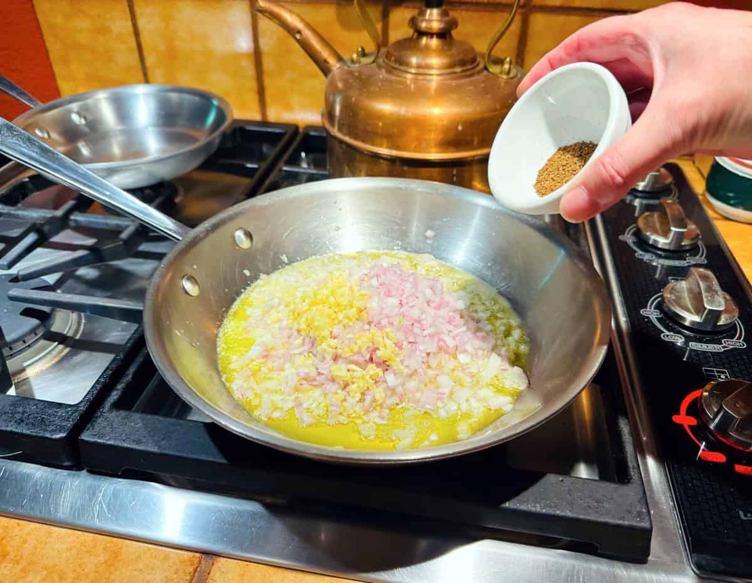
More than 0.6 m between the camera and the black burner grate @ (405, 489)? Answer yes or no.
no

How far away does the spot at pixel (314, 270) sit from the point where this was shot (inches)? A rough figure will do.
21

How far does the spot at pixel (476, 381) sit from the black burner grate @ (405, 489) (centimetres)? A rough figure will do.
10

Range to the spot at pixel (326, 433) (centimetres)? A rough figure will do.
40

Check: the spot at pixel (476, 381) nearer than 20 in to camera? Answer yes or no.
yes

